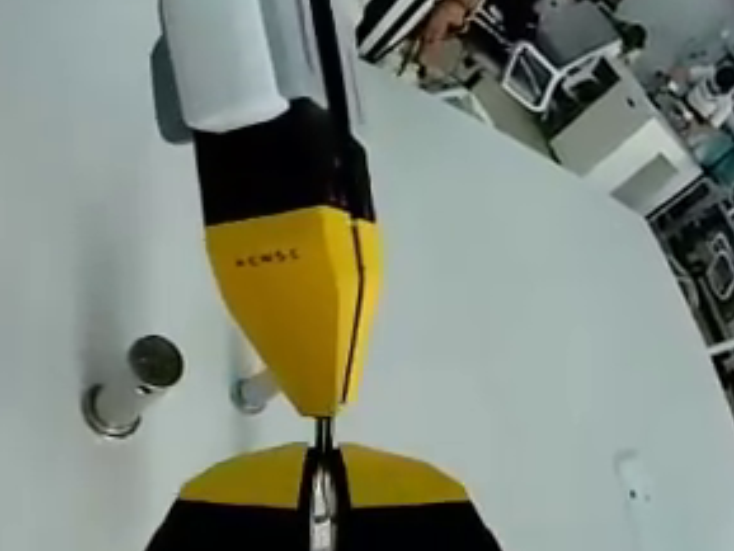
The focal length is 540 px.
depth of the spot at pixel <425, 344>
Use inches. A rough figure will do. 14
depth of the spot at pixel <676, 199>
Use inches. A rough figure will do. 139
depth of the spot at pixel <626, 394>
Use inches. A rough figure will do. 21
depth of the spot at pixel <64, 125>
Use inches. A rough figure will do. 10
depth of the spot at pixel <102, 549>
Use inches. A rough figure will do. 7
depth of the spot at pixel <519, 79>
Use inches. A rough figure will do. 89
